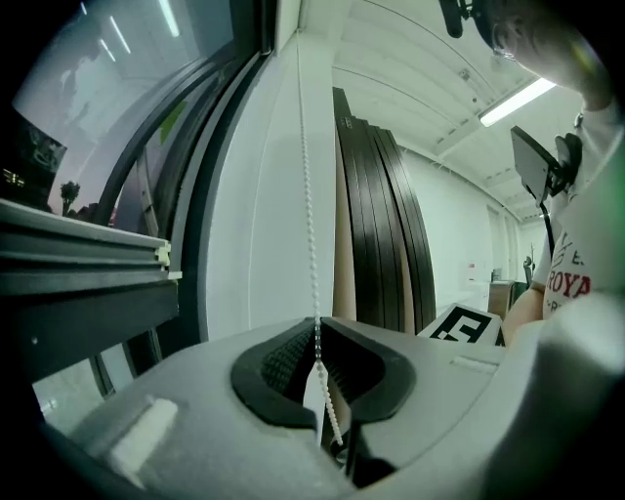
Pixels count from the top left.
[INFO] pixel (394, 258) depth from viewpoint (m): 0.477
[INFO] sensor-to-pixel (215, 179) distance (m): 0.237
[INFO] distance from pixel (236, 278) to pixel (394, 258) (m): 0.479
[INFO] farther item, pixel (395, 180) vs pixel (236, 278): pixel (395, 180)
